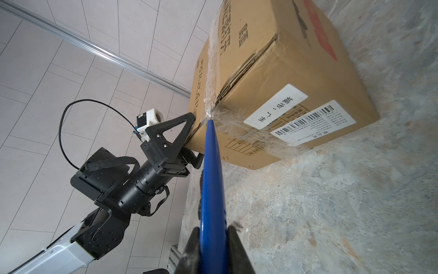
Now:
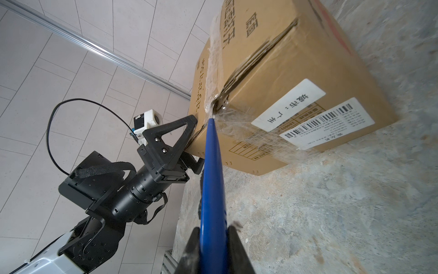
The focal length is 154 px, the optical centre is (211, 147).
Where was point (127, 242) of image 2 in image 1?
[135, 237]
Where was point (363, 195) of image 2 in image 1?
[353, 181]
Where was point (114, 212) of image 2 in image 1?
[120, 204]
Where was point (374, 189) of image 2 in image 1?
[362, 174]
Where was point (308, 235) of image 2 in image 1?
[303, 221]
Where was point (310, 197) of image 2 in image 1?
[305, 185]
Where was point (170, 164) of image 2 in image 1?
[170, 158]
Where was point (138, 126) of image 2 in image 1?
[141, 124]
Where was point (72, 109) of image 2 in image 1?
[82, 110]
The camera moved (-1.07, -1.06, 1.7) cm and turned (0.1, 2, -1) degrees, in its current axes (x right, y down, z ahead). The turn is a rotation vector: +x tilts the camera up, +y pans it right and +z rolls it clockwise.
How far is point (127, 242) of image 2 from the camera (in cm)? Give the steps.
In image 1: (135, 237)
Lens distortion: small, but non-square pixels can throw off triangulation
Depth by eye: about 60.8 cm
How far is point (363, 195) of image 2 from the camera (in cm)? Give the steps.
In image 1: (353, 181)
Lens distortion: small
With the camera's turn undone = (353, 181) rotated by (-0.1, -2, 1) degrees = (343, 183)
Disparity in x = 343 - 363 = -20 px
Pixels from centre = 343 - 211 = 132 px
Depth = (focal length * move right - pixels from centre * move ahead) / disparity = (154 * (-1.07) - 132 * 1.7) / (-20) = (-164.78 - 224.4) / (-20) = -389.18 / (-20) = 19.5 cm
